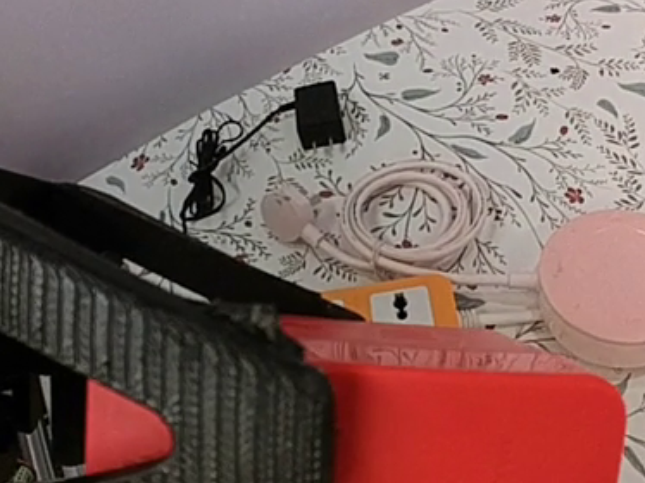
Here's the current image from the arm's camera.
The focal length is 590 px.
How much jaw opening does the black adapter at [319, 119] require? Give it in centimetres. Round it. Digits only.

4

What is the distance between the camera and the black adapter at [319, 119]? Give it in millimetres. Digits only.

447

